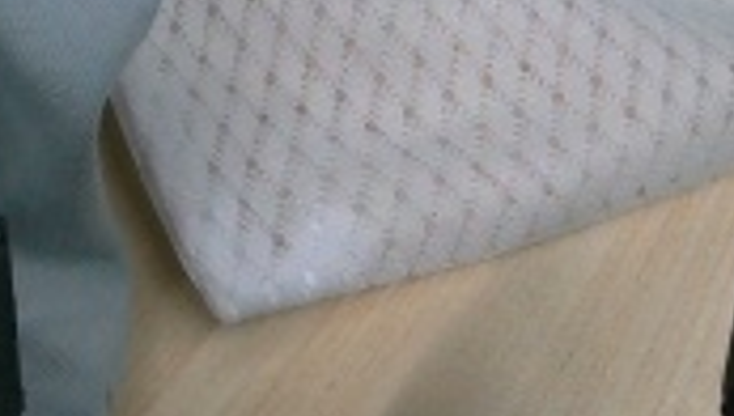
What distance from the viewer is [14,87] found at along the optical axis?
99 millimetres

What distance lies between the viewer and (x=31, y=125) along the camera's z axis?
9.8 cm

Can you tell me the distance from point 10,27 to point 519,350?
0.083 m

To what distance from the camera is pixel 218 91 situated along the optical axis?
14.3 centimetres

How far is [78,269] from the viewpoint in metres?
0.123

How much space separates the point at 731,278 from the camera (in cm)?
15.0

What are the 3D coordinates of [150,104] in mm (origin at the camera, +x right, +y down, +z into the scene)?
(-33, -16, 139)

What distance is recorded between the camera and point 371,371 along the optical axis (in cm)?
13.2

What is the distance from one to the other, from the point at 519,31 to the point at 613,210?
3.4 cm

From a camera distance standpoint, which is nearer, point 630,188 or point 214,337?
point 214,337

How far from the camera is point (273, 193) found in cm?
13.8

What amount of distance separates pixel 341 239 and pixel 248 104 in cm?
2.6

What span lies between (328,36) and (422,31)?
16 millimetres

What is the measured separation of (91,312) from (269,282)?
0.083 feet

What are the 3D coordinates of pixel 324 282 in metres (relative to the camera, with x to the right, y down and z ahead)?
(-0.006, 0.011, 0.135)

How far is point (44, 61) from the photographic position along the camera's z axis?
104 millimetres

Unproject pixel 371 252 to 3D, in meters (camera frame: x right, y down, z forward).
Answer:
(0.000, 0.007, 0.139)

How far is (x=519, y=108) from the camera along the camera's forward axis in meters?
0.155

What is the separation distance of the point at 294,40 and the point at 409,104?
21mm

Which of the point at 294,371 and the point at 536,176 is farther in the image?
the point at 536,176
